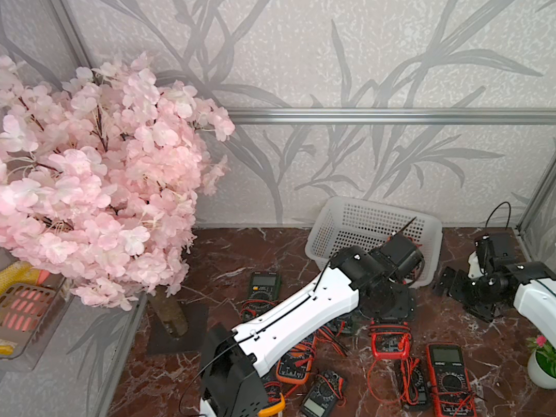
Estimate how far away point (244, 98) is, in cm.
94.8
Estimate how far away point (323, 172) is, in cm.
112.9
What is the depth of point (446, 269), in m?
0.815
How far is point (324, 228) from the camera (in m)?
1.138
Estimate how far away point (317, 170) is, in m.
1.116
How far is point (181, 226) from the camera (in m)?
0.664
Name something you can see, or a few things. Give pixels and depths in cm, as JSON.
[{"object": "tree trunk base plate", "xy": [195, 337], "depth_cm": 97.7}]
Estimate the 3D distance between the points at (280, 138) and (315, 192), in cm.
20.6
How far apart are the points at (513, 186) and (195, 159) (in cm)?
95.7
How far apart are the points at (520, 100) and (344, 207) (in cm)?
54.1
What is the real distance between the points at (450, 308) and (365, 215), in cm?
37.3
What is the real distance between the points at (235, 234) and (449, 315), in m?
0.696
